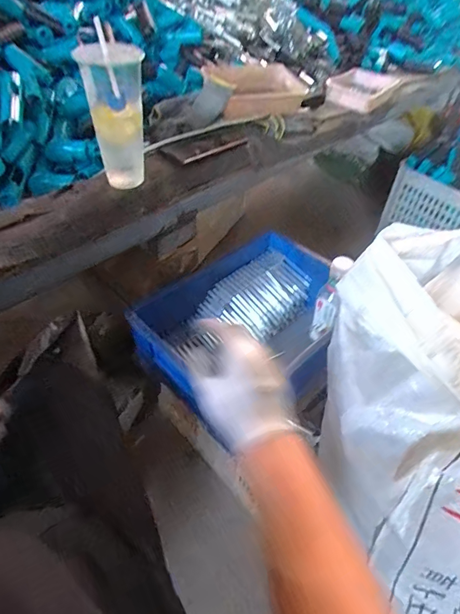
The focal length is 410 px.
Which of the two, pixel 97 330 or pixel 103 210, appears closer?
pixel 103 210

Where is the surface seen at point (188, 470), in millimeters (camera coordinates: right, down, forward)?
(-101, 394, 978)

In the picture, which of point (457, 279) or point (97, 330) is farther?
point (97, 330)

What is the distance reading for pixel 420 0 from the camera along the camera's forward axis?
1445 millimetres

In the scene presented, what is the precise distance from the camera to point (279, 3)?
3.937 feet

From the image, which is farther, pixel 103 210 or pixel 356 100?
pixel 356 100

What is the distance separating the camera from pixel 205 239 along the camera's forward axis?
4.565ft

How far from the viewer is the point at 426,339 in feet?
1.372

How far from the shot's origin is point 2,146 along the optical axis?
0.607 meters

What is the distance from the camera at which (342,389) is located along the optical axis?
45.6cm

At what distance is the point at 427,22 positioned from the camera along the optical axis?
1.423 meters

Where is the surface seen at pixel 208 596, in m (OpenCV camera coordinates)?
(-0.043, 0.587, 0.826)

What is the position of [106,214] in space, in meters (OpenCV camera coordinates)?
(-0.186, -0.140, 0.613)

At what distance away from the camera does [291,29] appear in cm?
118.5

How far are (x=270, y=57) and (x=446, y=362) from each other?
100.0 centimetres

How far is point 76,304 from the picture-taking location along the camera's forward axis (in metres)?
1.192

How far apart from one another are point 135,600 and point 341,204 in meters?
1.926

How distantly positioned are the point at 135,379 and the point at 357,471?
69.1cm

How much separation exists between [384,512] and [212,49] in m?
1.029

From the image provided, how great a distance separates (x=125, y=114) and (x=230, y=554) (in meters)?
0.865

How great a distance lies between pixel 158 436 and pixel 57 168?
2.131ft

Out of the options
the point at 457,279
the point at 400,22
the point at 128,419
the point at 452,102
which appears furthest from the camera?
the point at 452,102

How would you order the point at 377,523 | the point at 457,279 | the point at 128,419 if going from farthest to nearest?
the point at 128,419
the point at 457,279
the point at 377,523
